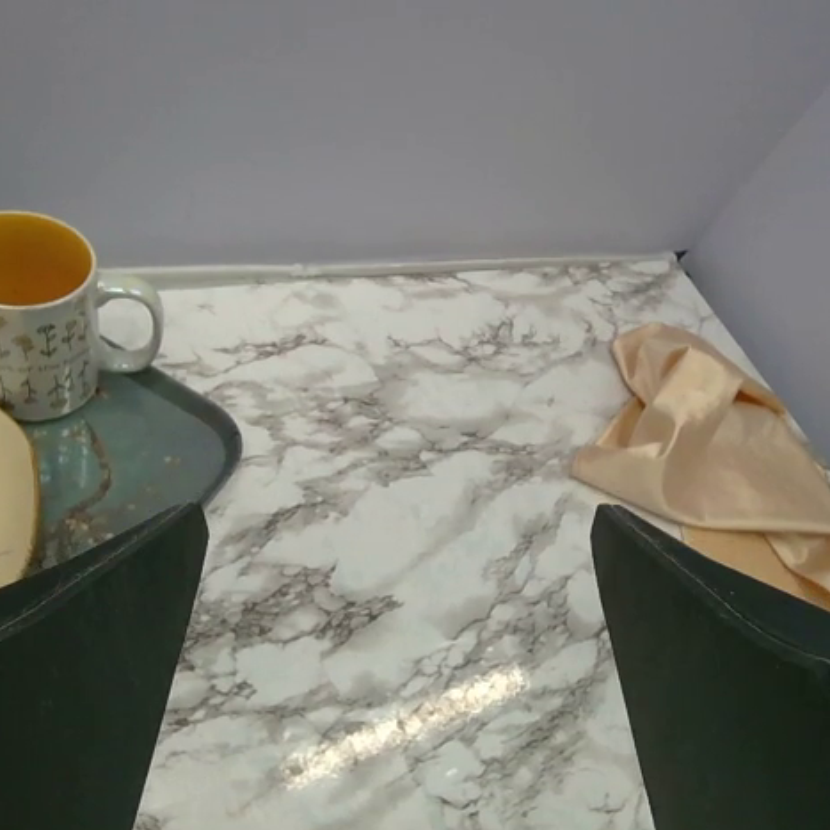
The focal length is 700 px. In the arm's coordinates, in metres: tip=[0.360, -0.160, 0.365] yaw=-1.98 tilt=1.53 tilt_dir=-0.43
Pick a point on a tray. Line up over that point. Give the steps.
Tray: at (146, 448)
Spot straight below the gripper: (225, 804)
Error right in the image: about -0.096 m
Error up in the image: about 0.229 m
Image right, in the arm's axes = (cos(yaw), sin(yaw)) = (cos(-1.98), sin(-1.98)) = (-0.398, -0.917)
Image up, in the arm's axes = (-sin(yaw), cos(yaw)) = (0.917, -0.398)
Move = error right * image right + error up * image up = -0.096 * (-0.398, -0.917) + 0.229 * (0.917, -0.398) = (0.248, -0.003) m
New position = tip + move = (0.360, -0.160) + (0.248, -0.003) = (0.608, -0.163) m
Distance to move = sqrt(0.248^2 + (-0.003)^2) = 0.248 m
Lined up to begin with (within 0.02 m)? 0.248 >= 0.02, so no
